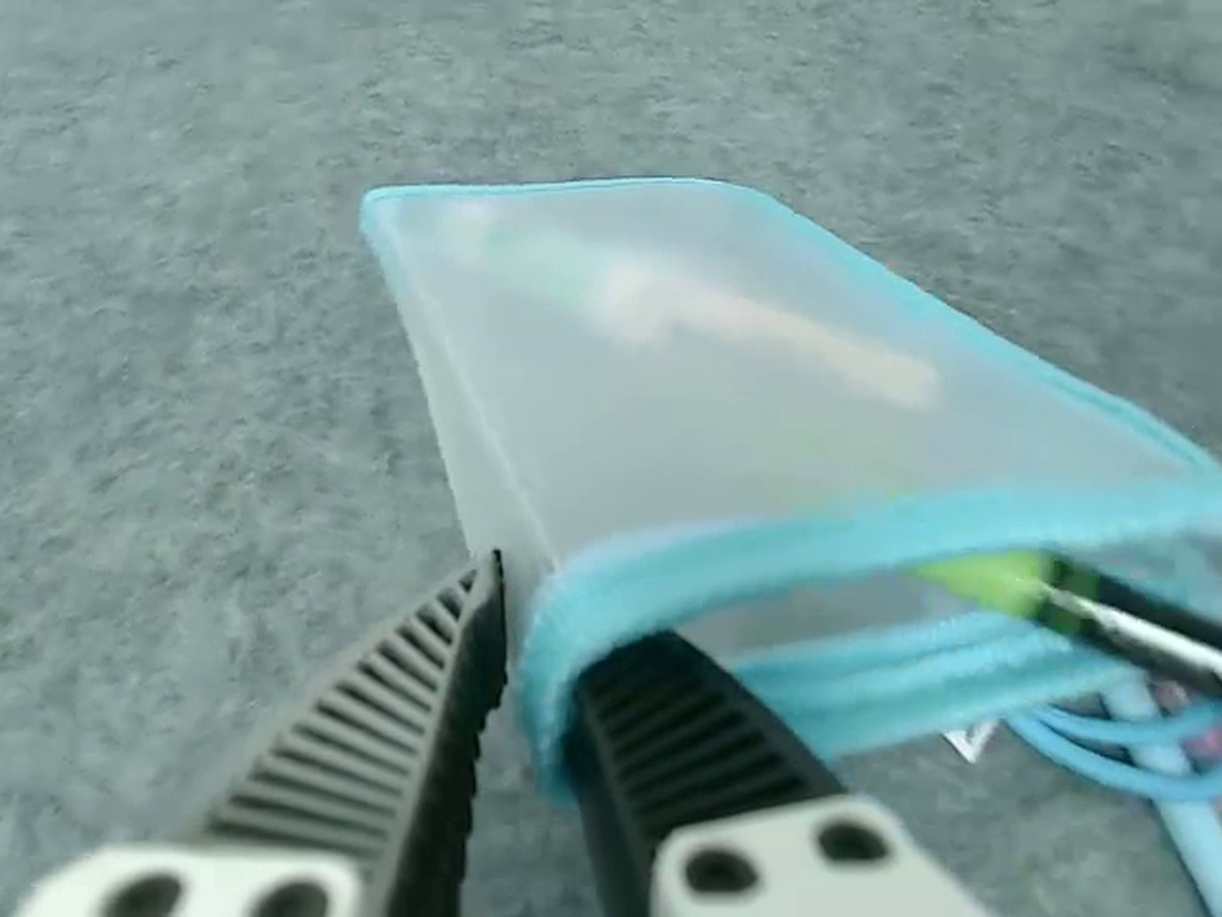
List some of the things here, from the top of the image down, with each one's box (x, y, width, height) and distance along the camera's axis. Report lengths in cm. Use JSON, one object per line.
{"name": "green and black pen", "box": [915, 552, 307, 145], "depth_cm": 13.5}
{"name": "light blue cord", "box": [1008, 682, 214, 235], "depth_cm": 18.4}

